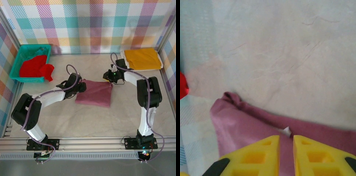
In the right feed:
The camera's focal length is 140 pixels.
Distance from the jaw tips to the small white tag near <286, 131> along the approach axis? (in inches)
About 1.7 inches.
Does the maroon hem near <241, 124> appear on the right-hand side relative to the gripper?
No.
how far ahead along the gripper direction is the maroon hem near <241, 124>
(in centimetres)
About 6.4 centimetres.
